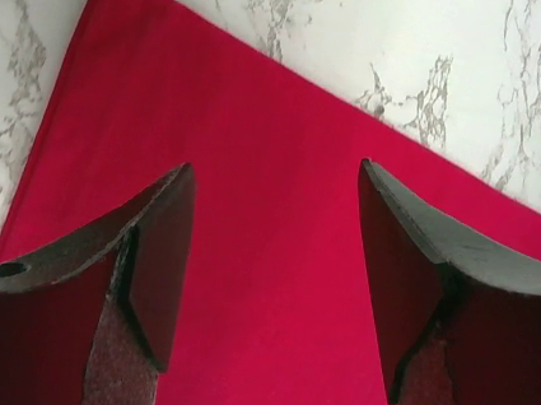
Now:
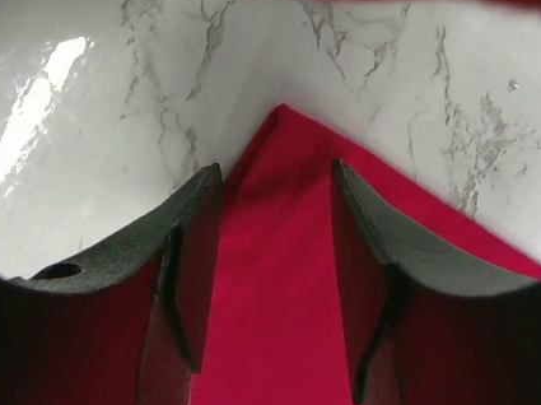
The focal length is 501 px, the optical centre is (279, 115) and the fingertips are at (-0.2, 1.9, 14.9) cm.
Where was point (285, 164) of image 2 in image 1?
[115, 23]
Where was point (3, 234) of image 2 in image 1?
out of view
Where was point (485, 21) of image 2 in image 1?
out of view
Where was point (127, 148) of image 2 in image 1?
out of view
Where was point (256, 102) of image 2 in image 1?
out of view
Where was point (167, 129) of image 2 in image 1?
out of view
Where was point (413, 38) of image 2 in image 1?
out of view
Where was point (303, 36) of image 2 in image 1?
out of view
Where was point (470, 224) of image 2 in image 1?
[280, 68]
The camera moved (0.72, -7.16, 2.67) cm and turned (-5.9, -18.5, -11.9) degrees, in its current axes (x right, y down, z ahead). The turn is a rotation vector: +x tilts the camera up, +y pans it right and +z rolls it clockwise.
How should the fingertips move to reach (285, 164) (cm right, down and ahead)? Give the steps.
In image 1: (115, 23)
Lens distortion: small
With the camera's turn undone = (115, 23) rotated by (5.9, 18.5, 11.9) degrees = (306, -41)
Parallax in y = -41 − 164 = -205 px
Pixels from centre = -41 − 115 = -156 px
Depth = (focal length × move down − pixels from centre × move ahead) ÷ parallax = (501 × (-7.16) − (-156) × 2.67) ÷ (-205) = (-3587.16 − (-416.52)) ÷ (-205) = -3170.64 ÷ (-205) = 15.5 cm
Right of the camera = (x − centre x) × depth ÷ focal length = (285 − 279) × 15.5 ÷ 501 = 0.2 cm
Down from the camera = (y − centre y) × depth ÷ focal length = (164 − 115) × 15.5 ÷ 501 = 1.5 cm
From the fingertips = (right, down, depth) − fingertips = (0.2, 1.5, 15.5) − (-0.2, 1.9, 14.9) = (0.4, -0.4, 0.6) cm
If I closed now, would that point be between the fingertips? maybe
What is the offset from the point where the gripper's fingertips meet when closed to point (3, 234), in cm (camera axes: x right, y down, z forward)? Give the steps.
In image 1: out of view, so can't triangulate
Depth ≈ 14.7 cm
Right of the camera = (x − centre x) × depth ÷ focal length = (3 − 279) × 14.7 ÷ 501 = -8.1 cm
Down from the camera = (y − centre y) × depth ÷ focal length = (234 − 115) × 14.7 ÷ 501 = 3.5 cm
From the fingertips = (right, down, depth) − fingertips = (-8.1, 3.5, 14.7) − (-0.2, 1.9, 14.9) = (-7.9, 1.6, -0.2) cm
If I closed now, would that point be between the fingertips? no
